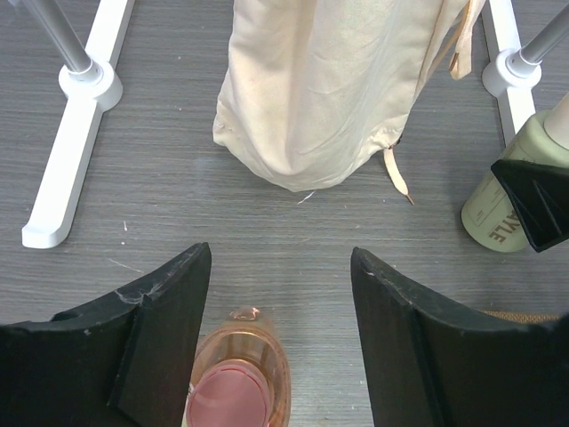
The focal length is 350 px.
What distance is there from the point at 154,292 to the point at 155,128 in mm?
333

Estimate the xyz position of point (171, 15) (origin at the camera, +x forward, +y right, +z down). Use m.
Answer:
(0.435, -0.143, -0.251)

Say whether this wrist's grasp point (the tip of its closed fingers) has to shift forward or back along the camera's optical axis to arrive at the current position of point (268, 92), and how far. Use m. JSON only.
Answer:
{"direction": "forward", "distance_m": 0.066}

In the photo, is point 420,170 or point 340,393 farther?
point 420,170

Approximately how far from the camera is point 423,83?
259 mm

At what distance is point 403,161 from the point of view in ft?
1.276

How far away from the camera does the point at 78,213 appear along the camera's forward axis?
1.146 feet

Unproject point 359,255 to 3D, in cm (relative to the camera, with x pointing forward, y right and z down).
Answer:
(13.5, 2.9, 1.6)

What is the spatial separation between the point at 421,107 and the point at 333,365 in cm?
30.7

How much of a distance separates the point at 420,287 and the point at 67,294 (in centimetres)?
33.6

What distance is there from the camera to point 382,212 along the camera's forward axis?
0.369 metres

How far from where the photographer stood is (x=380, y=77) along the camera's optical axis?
9.22 inches

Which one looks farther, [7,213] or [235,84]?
[7,213]

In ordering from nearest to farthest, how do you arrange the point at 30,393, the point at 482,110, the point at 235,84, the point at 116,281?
the point at 30,393, the point at 235,84, the point at 116,281, the point at 482,110

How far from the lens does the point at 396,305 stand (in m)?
0.091

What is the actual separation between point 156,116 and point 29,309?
22.9 cm

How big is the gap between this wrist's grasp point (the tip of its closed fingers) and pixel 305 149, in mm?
81

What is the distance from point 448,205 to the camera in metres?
0.375

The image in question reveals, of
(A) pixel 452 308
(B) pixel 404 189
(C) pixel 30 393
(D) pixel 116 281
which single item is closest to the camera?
(C) pixel 30 393

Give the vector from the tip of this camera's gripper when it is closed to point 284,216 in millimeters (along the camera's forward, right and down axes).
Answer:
(212, 2, -15)

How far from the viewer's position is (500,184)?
29.9 centimetres

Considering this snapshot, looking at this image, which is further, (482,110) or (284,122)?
(482,110)

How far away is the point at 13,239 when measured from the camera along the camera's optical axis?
337 mm

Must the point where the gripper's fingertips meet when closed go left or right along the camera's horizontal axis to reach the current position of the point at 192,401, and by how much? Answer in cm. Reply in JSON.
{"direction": "left", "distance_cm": 3.2}

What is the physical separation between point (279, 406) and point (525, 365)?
128mm

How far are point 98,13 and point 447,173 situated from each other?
0.443 metres

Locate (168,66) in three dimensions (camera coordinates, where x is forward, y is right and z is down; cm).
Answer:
(41.1, -13.8, -17.6)
